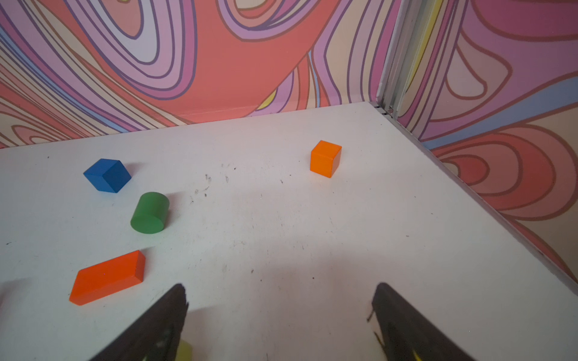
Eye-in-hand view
Left/right offset of the orange cube at (324, 157) with respect to the end effector?
[1] 2.1 inches right
[2] 2.1 inches left
Answer: [1]
is the orange slab on the gripper's right side
[1] No
[2] Yes
Answer: [1]
You're trying to reach the green cylinder. Move left or right?
[1] left
[2] right
Answer: [1]
How far are you from the blue cube at (107, 175)? Measure from the fingertips.
[1] 16.1 inches
[2] 10.9 inches
Answer: [2]
